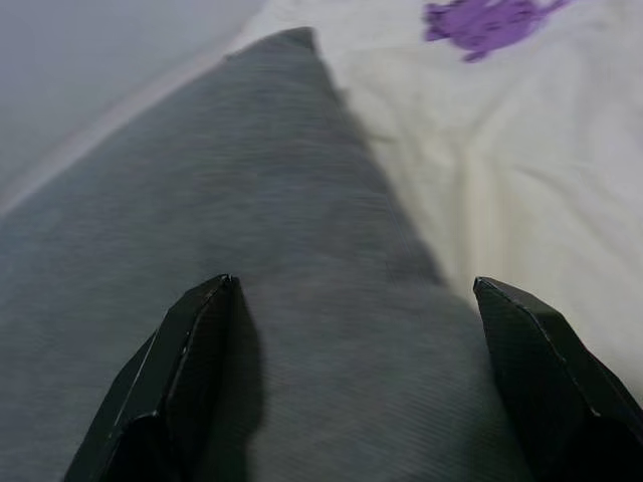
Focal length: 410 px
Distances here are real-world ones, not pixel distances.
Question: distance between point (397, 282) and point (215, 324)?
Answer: Point (397, 282) and point (215, 324) sit about 4.8 centimetres from each other.

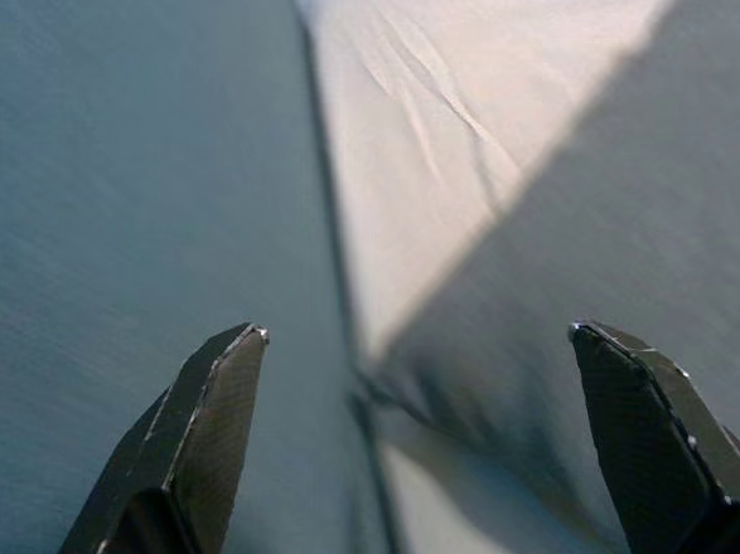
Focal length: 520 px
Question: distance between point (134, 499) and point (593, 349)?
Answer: Point (134, 499) and point (593, 349) sit about 8.4 centimetres from each other.

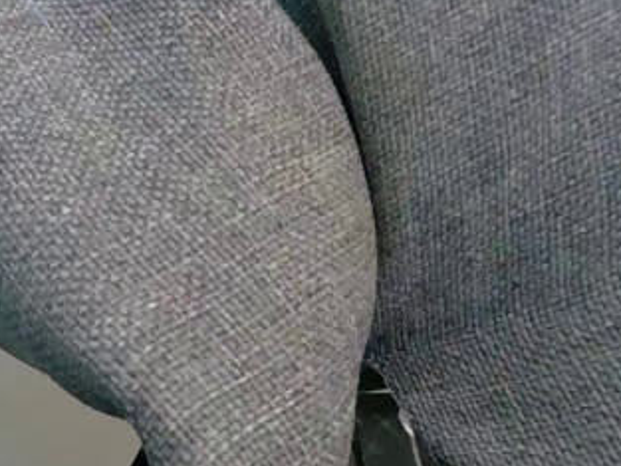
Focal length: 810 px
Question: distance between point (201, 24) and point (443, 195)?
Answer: Point (201, 24) and point (443, 195) sit about 3.2 centimetres from each other.

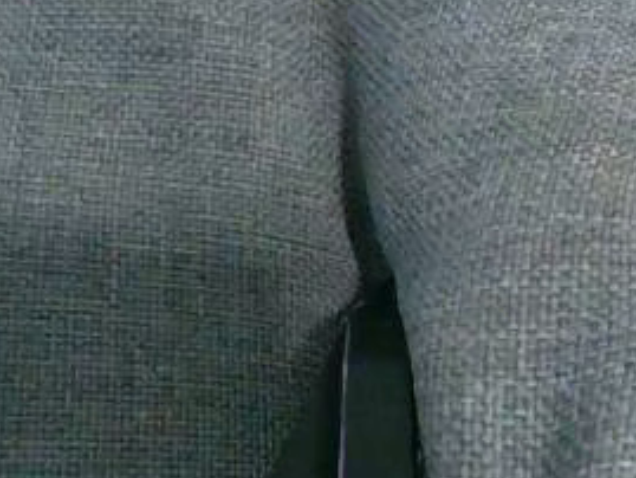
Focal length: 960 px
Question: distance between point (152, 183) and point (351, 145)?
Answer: Point (152, 183) and point (351, 145) sit about 2.1 centimetres from each other.

